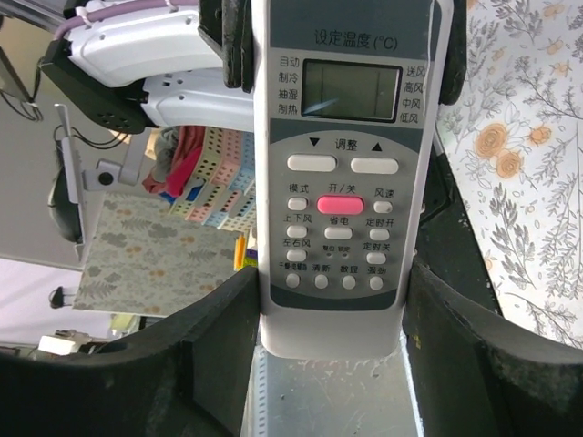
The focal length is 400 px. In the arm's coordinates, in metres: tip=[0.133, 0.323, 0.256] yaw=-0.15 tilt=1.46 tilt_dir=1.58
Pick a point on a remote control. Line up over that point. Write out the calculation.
Remote control: at (350, 54)
Spot straight below the gripper: (334, 271)
Gap right in the image ≈ 0.060 m
Gap up in the image ≈ 0.034 m
Image right, in the arm's axes = (cos(yaw), sin(yaw)) = (cos(-0.15), sin(-0.15)) = (0.989, -0.149)
Image up, in the arm's axes = (-sin(yaw), cos(yaw)) = (0.149, 0.989)
Move = gap right × image right + gap up × image up = 0.060 × (0.989, -0.149) + 0.034 × (0.149, 0.989) = (0.064, 0.025) m
Goal = tip + move = (0.133, 0.323) + (0.064, 0.025) = (0.197, 0.348) m
Distance to move = √(0.064² + 0.025²) = 0.069 m
Lined up before moving (within 0.02 m)? 0.069 ≥ 0.02, so no
